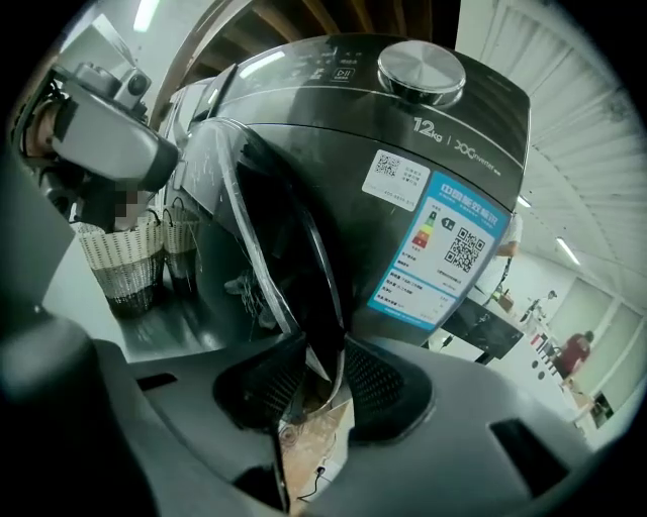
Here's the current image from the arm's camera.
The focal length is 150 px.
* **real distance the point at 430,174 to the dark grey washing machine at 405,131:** 4 cm.
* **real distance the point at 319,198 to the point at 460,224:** 11 cm.
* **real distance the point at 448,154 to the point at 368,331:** 16 cm.
